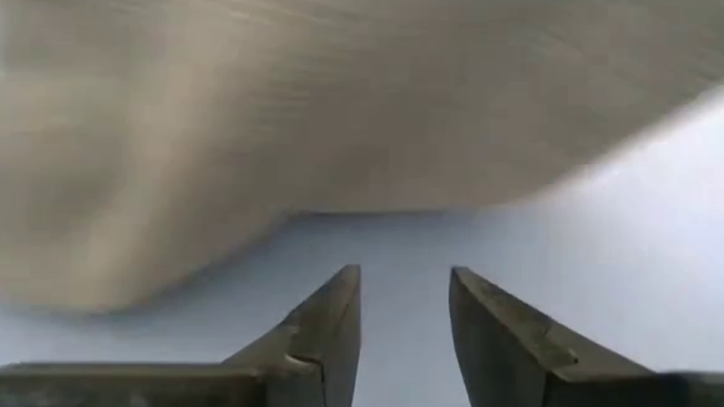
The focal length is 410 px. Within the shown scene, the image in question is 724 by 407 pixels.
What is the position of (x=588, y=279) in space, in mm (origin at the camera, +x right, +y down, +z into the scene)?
(111, 37, 194)

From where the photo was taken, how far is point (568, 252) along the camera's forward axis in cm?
20.3

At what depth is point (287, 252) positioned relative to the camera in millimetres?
187

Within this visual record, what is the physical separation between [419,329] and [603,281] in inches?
3.88

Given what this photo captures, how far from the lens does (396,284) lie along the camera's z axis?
183 mm

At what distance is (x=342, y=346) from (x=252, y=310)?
0.360 ft

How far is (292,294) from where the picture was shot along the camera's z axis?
175 millimetres

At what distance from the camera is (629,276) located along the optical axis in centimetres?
19.7

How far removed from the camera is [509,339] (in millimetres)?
69

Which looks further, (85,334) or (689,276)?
(689,276)

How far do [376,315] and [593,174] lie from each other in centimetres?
16.3

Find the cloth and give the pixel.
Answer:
(343, 97)

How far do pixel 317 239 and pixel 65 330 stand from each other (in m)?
0.105

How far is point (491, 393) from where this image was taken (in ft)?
0.250

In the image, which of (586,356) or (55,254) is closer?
(586,356)

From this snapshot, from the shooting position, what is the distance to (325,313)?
0.074 m

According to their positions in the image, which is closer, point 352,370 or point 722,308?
point 352,370

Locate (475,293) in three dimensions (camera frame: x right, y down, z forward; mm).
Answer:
(24, 19, 86)
